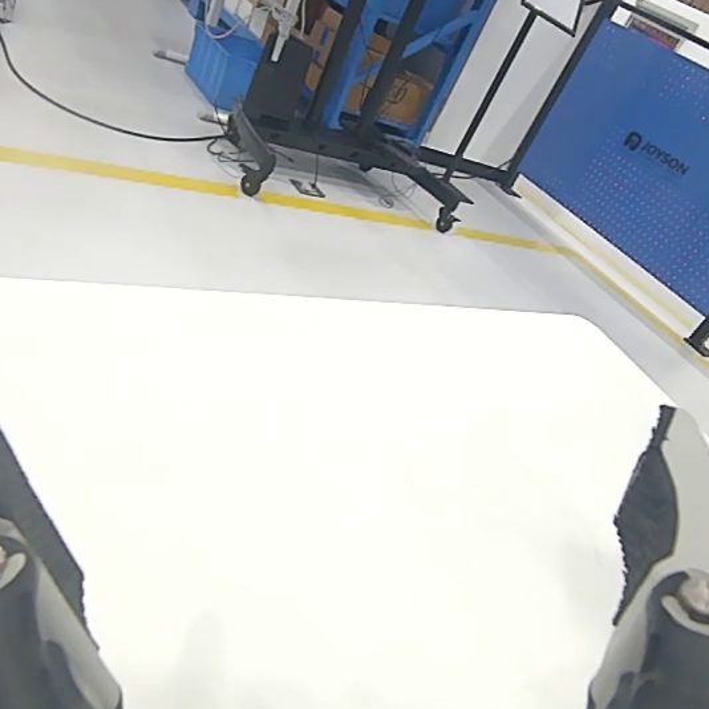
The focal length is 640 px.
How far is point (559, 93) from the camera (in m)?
3.667
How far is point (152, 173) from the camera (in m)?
2.067
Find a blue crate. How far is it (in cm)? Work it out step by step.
Pixel: (219, 64)
Edges: (213, 104), (230, 32)
Span in the image = √((230 - 213)² + (104 - 32)²) = 74 px
Real span ≈ 34.0 cm
Distance from the camera = focal length × real span / span in the image = 640 × 34.0 / 74 = 294.1 cm
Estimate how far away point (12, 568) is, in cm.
7.4
